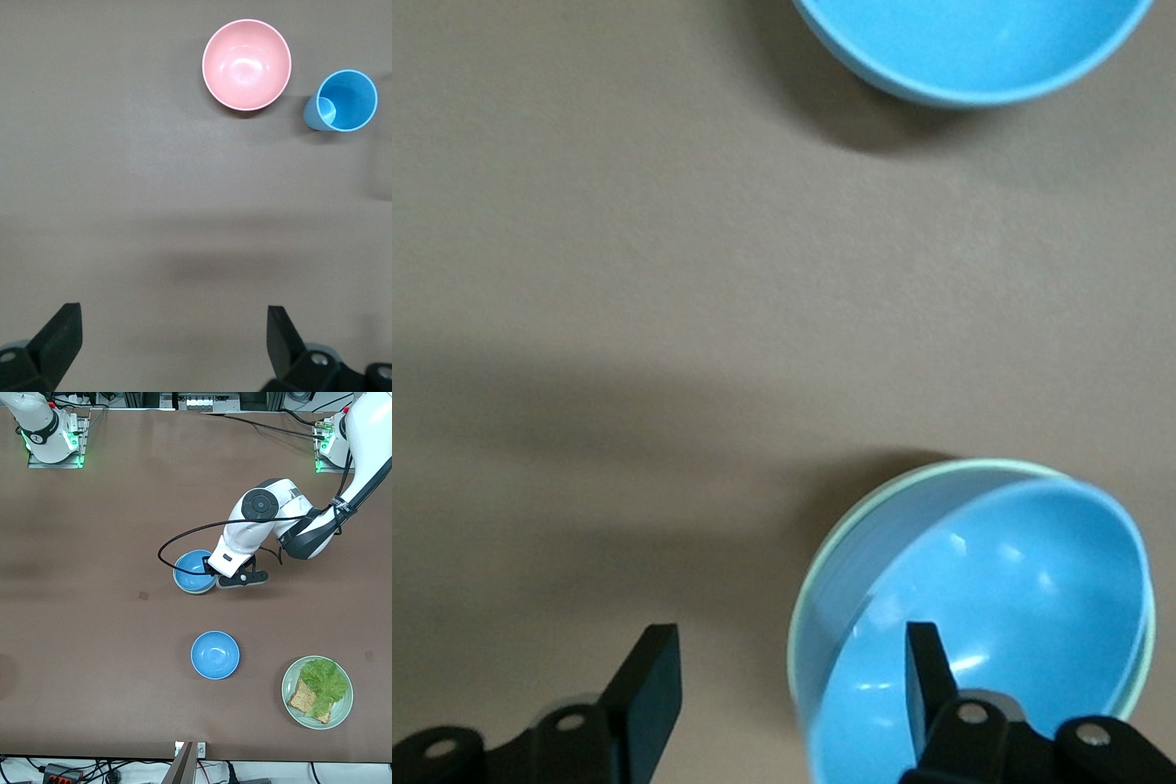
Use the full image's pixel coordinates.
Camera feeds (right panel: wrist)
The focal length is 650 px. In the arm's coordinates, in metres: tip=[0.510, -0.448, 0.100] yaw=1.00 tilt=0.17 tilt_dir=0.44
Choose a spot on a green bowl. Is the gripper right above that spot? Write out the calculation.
Green bowl: pixel (825, 590)
Going straight down, the gripper lands at: (771, 515)
Offset right in the image ~ 0.013 m
Offset up in the image ~ -0.004 m
Image right, in the arm's axes = (cos(yaw), sin(yaw)) = (cos(1.00), sin(1.00)) = (0.540, 0.841)
Image up, in the arm's axes = (-sin(yaw), cos(yaw)) = (-0.841, 0.540)
Move = offset right * image right + offset up * image up = 0.013 * (0.540, 0.841) + (-0.004) * (-0.841, 0.540) = (0.010, 0.009) m
New position = tip + move = (0.510, -0.448) + (0.010, 0.009) = (0.520, -0.439) m
Distance to move = sqrt(0.010**2 + 0.009**2) = 0.013 m
Lined up (within 0.02 m)? 0.013 < 0.02, so yes
